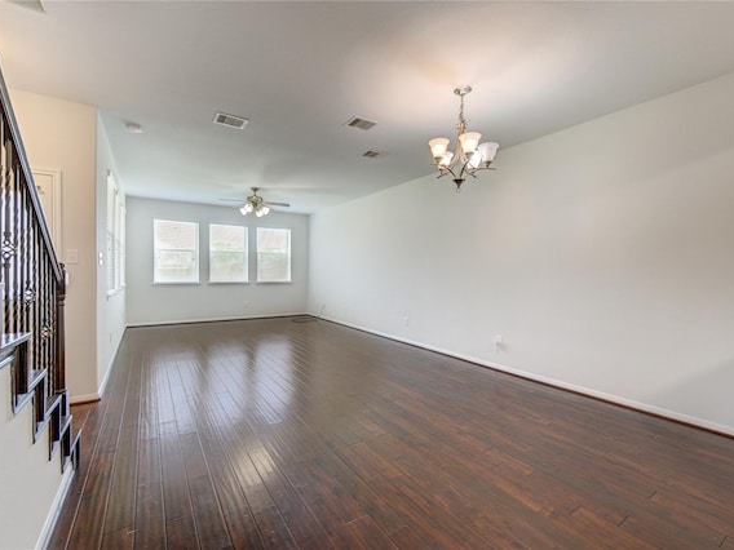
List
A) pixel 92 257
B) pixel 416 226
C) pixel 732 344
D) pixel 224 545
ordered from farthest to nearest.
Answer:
pixel 416 226 → pixel 92 257 → pixel 732 344 → pixel 224 545

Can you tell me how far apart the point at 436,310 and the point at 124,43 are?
4.54m

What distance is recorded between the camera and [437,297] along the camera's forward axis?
17.3ft

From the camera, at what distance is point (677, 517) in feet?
5.94

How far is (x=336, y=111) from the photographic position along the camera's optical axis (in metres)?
3.31

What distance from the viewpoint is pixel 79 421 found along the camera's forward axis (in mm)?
2796

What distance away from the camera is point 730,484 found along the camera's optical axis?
210 centimetres

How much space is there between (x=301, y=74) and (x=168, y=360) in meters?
3.95

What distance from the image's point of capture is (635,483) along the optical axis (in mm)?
2087

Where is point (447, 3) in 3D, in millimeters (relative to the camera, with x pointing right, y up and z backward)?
(464, 1565, -1978)

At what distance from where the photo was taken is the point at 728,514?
1842 mm

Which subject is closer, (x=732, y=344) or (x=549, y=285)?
(x=732, y=344)

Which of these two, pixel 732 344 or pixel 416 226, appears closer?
pixel 732 344

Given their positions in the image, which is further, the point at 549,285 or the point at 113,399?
the point at 549,285

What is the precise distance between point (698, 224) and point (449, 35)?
2572 mm

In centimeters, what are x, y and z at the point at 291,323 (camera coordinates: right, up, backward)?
(-172, -110, -782)

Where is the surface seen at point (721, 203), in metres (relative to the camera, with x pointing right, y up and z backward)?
(2.84, 0.58, -2.75)

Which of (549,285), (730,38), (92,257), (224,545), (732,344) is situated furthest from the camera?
(549,285)

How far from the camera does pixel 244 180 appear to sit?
580 centimetres

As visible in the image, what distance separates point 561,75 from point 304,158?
122 inches

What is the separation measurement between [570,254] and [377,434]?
8.99ft

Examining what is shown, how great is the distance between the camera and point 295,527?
1691 mm

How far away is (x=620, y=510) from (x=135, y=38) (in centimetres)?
409
